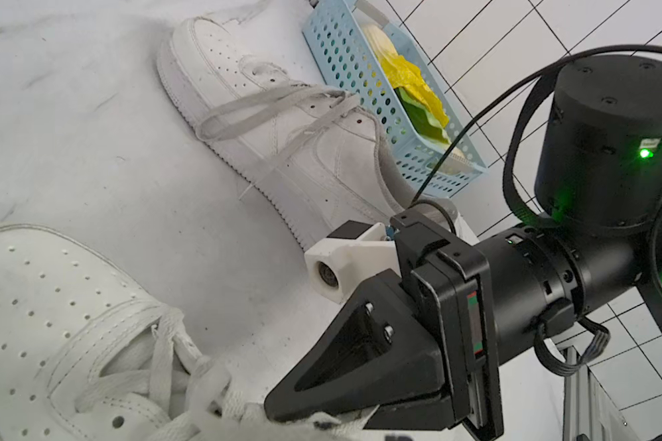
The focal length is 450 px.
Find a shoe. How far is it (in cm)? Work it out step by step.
Location: (293, 134)
Endpoints: (235, 170), (325, 85)
Size in the image = √((325 - 235)² + (170 - 85)²) = 124 px
Actual size ≈ 9.7 cm
Distance from the camera = focal length × actual size / size in the image = 450 × 9.7 / 124 = 35.2 cm
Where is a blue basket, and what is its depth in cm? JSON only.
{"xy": [337, 42], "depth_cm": 58.2}
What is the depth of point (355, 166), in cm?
33.8
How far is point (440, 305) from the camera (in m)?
0.162
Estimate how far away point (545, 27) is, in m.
0.650
